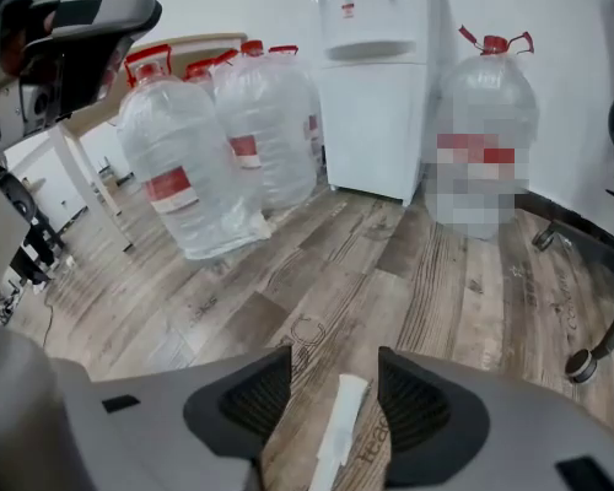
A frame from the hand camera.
Depth of the spot at (230, 162) from the viewer? [mm] Format: JSON
Answer:
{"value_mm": 472}
Depth of the spot at (329, 194) from the viewer? [mm] Format: JSON
Answer:
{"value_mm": 638}
Depth of the spot at (448, 262) from the viewer? [mm] Format: JSON
Answer:
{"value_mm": 342}
Depth of the spot at (209, 290) from the viewer? [mm] Format: JSON
Answer:
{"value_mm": 412}
Depth of the spot at (244, 265) from the viewer? [mm] Format: JSON
Answer:
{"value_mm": 449}
